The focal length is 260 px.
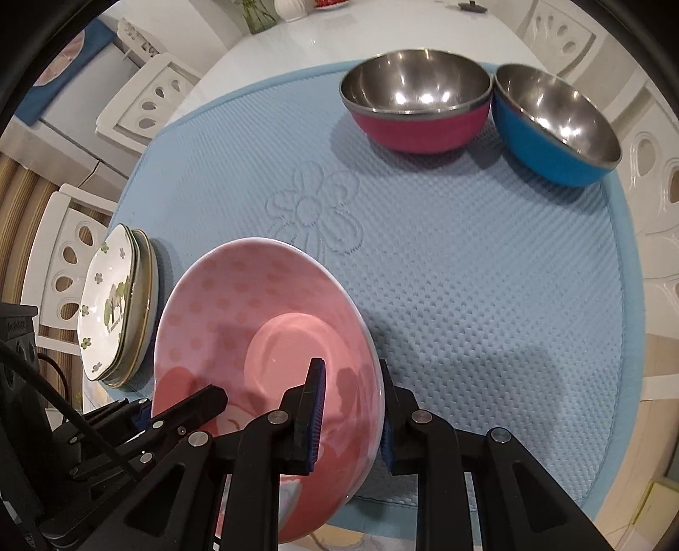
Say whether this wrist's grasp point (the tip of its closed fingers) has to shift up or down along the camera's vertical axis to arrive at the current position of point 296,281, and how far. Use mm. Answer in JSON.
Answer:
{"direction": "up", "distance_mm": 46}

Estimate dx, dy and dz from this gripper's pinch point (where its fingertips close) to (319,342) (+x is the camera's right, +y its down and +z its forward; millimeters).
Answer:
(-15, -10, 28)

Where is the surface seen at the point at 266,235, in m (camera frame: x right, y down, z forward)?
(-0.065, -0.055, 0.213)

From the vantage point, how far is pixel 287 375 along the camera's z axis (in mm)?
163

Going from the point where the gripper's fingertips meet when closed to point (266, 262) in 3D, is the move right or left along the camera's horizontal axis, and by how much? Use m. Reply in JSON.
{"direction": "left", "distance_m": 0.040}

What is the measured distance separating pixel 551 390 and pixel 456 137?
7.29 inches

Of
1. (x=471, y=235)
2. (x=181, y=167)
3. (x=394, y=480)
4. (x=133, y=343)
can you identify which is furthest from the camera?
(x=181, y=167)

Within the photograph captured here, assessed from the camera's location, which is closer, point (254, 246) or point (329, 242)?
point (254, 246)

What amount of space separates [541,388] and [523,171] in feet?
0.563

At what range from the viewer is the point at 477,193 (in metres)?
0.169

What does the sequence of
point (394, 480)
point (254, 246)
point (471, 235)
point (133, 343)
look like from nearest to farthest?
point (254, 246) < point (394, 480) < point (471, 235) < point (133, 343)

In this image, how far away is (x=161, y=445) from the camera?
0.281 ft

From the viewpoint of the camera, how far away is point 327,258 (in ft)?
0.632

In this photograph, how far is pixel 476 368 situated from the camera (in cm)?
14.7

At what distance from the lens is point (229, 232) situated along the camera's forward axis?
22.7 cm

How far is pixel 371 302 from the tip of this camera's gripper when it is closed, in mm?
61

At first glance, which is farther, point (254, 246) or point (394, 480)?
point (394, 480)

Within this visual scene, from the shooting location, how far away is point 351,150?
20.9 cm

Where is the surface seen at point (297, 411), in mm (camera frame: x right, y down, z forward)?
(-15, 39, 83)

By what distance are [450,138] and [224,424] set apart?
0.245 m

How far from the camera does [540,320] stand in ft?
0.455

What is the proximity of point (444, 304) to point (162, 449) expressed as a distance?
18.0 cm

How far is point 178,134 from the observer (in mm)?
328

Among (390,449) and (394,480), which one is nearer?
(390,449)

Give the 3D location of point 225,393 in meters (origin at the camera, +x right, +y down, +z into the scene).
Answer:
(-0.074, 0.060, 0.147)

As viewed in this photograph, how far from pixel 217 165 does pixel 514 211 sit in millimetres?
314

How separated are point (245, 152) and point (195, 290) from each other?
0.202 m
